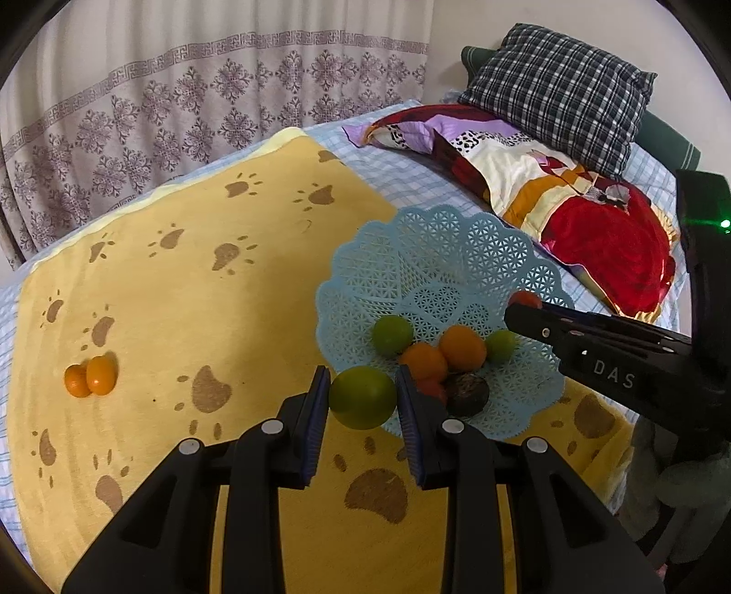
Does the spot at (272, 171) lie farther from the camera than the spot at (194, 167)?
a: No
b: Yes
Answer:
a
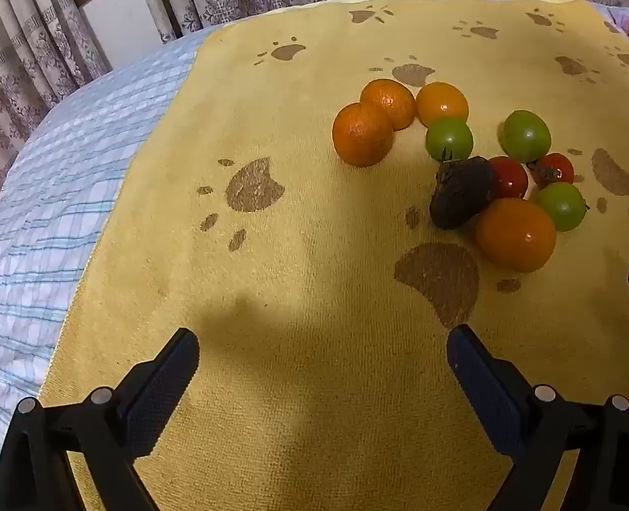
Does the spot at (127, 169) lie farther from the camera than the spot at (102, 302)?
a: No
b: Yes
Answer:
b
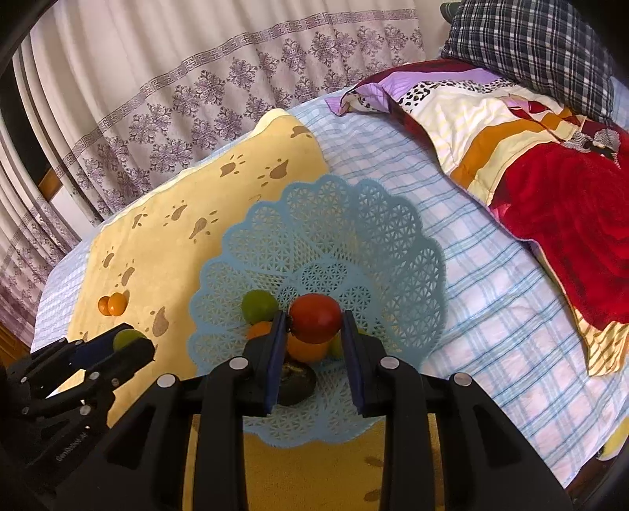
Does the spot at (313, 235) lie farther from the camera than the spot at (266, 102)?
a: No
b: Yes
Answer:
a
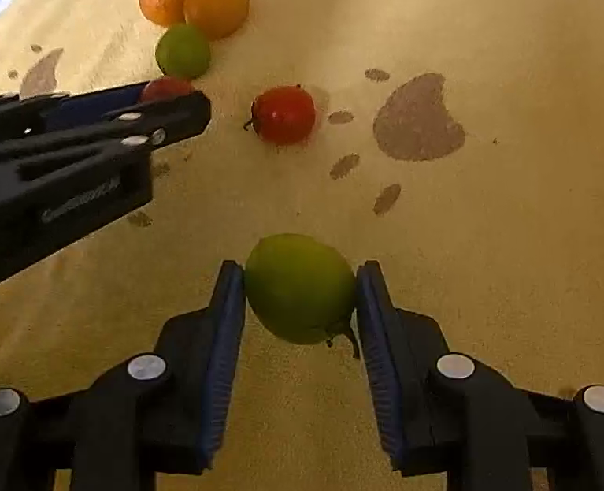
Does the spot at (176, 121) lie farther from the camera than the spot at (208, 425)?
a: No
b: Yes
Answer:
b
